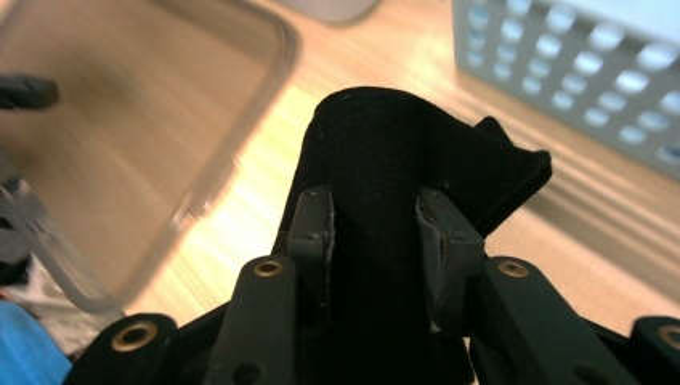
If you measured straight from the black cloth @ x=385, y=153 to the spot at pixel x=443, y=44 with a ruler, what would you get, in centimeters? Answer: 12.6
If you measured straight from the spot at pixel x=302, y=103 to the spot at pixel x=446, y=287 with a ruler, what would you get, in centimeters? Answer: 16.9
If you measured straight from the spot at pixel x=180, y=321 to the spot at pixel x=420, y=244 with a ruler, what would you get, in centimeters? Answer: 18.0
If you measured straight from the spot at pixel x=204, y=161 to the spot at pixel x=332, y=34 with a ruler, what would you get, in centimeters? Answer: 11.7
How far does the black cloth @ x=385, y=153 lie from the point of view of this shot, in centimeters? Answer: 10.7
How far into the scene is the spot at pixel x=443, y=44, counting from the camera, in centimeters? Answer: 20.0
